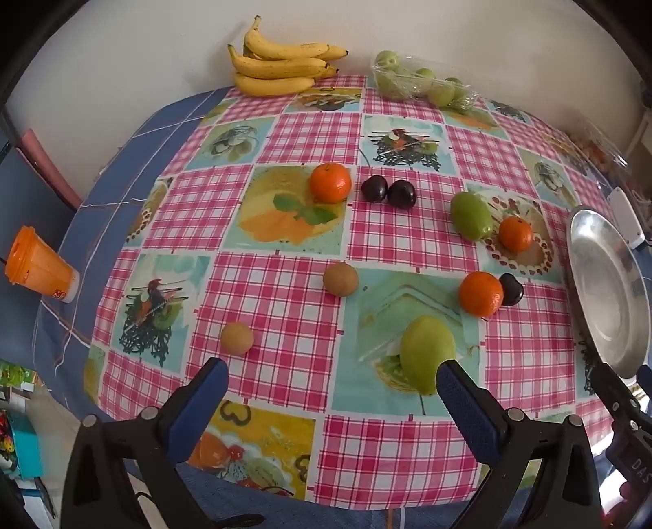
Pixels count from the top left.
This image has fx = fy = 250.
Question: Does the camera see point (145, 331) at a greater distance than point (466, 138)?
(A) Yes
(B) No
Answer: (B)

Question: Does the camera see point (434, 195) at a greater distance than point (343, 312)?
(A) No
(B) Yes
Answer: (B)

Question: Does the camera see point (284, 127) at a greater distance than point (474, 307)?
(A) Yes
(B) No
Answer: (A)

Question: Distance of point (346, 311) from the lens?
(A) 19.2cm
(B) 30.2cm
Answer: (A)

